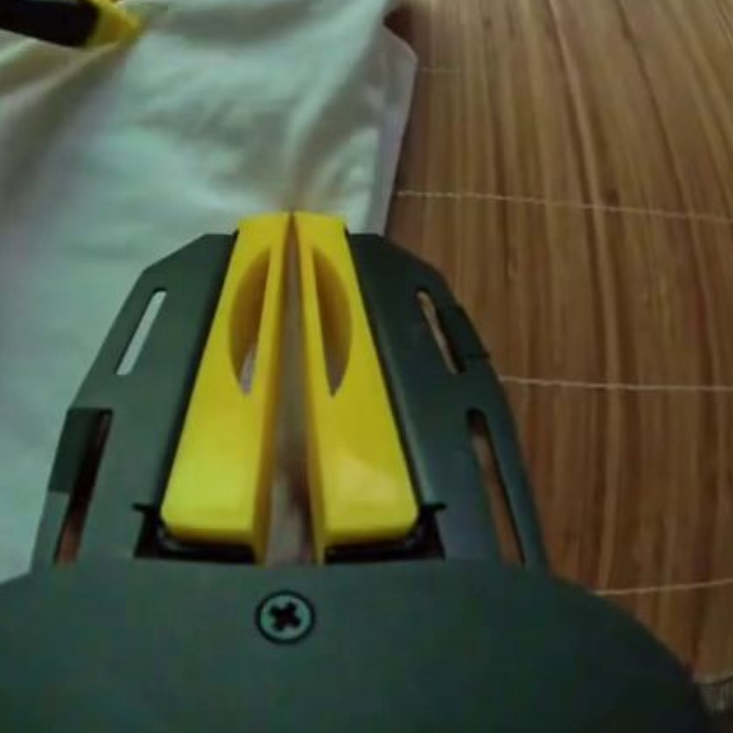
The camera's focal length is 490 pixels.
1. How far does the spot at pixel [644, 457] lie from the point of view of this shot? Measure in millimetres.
About 153 mm.
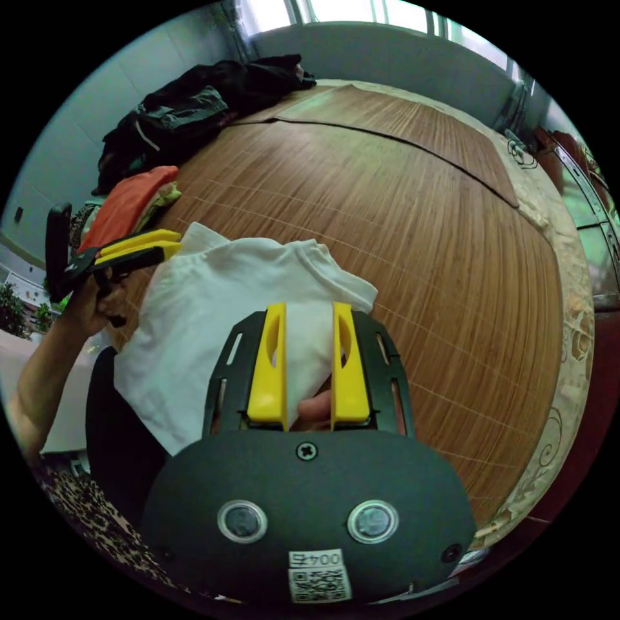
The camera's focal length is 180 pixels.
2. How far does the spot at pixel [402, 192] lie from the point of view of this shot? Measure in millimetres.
About 249 mm.
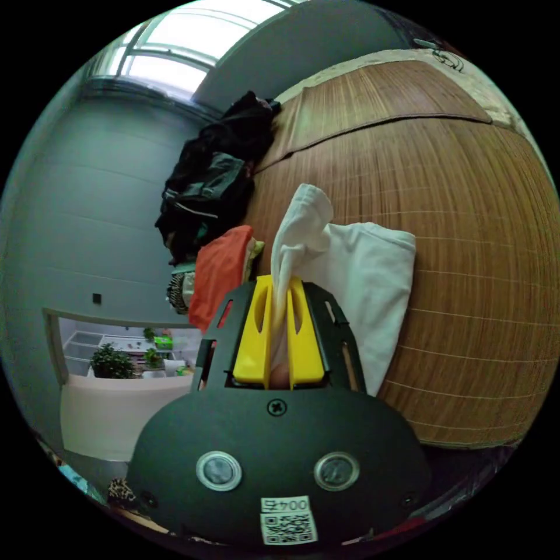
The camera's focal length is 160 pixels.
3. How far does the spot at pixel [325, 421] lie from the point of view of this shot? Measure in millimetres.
About 40 mm.
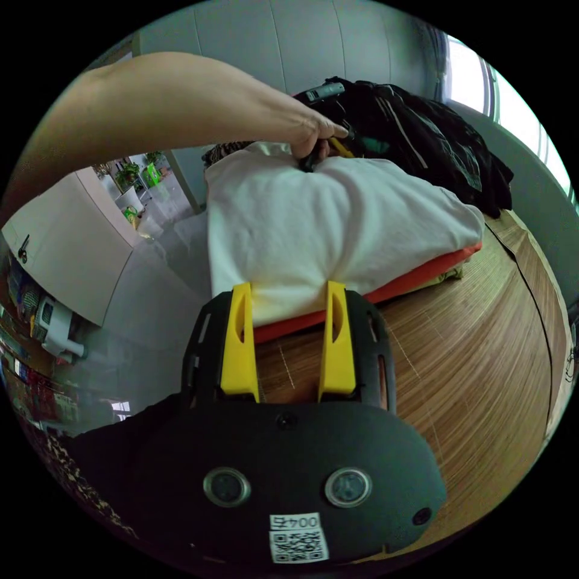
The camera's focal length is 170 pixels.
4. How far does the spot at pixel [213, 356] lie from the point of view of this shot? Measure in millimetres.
About 70 mm.
